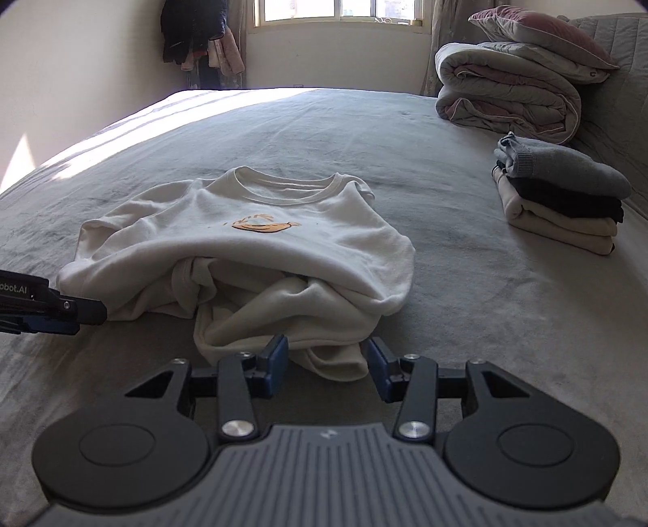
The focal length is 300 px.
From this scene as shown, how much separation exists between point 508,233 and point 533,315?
0.469 feet

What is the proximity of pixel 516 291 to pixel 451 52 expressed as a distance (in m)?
0.85

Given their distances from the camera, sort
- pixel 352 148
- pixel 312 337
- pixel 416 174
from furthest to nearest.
pixel 352 148
pixel 416 174
pixel 312 337

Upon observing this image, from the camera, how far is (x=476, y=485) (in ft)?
0.12

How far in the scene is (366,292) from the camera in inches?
7.17

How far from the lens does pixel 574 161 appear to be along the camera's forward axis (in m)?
0.28

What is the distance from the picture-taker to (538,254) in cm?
30.6

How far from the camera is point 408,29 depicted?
5.604 feet

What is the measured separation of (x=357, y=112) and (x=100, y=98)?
1841mm

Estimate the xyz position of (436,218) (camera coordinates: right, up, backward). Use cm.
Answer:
(13.8, 6.3, -35.5)

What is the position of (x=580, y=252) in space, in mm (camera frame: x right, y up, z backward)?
(356, 24, -309)

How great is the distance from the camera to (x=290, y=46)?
6.489 feet

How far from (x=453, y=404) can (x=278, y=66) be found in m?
2.68

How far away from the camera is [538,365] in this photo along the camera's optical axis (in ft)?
0.63

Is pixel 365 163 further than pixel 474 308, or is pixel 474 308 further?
pixel 365 163

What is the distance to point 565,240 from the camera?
0.32m

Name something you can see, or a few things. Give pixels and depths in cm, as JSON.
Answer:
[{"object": "bed", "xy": [465, 307], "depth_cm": 24.5}]

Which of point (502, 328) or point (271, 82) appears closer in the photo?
point (502, 328)
